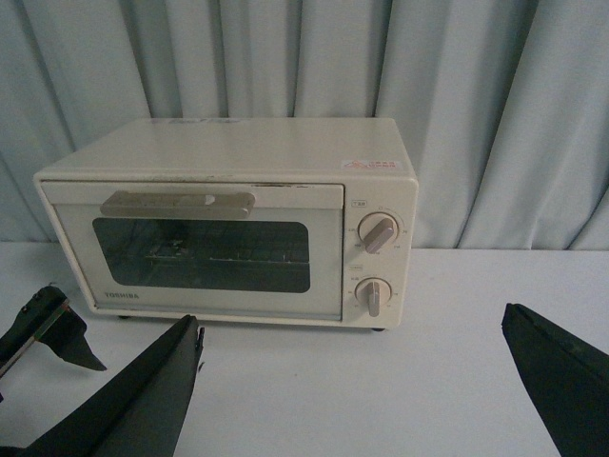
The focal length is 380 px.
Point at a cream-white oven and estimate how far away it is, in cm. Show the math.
Location: (273, 221)
Edges: (50, 217), (412, 224)
Apparent span = √((412 − 50)² + (224 − 217)²) = 362 px
Real span ≈ 35.6 cm
Distance from the camera = focal length × real span / apparent span = 380 × 35.6 / 362 = 37.4 cm
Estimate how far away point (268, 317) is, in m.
0.43
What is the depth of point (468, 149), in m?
0.51
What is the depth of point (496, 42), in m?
0.44
